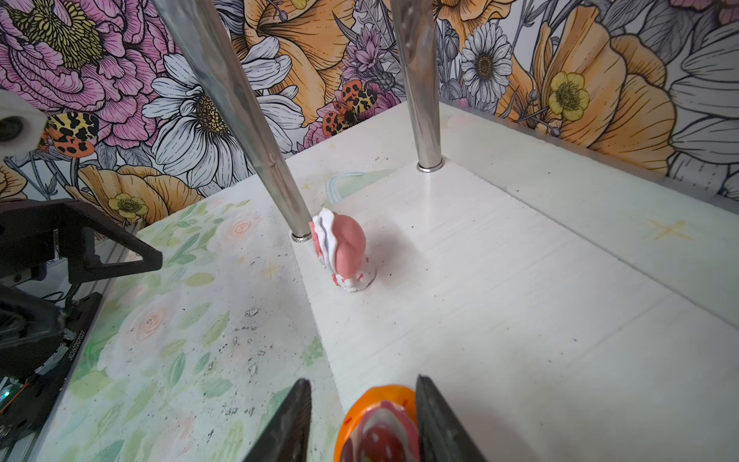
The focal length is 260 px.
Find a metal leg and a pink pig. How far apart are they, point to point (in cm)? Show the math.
Metal leg: pixel (414, 29), depth ≈ 21.4 cm
Pink pig: pixel (340, 241), depth ≈ 17.4 cm
Gap in the image plane ≈ 17.4 cm
Depth gap = 21.4 - 17.4 = 4.0 cm
Distance = √(gap in the image plane² + depth gap²) = √(17.4² + 4.0²) = 17.9 cm
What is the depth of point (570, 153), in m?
0.34
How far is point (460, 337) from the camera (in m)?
0.16
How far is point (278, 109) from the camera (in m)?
0.57
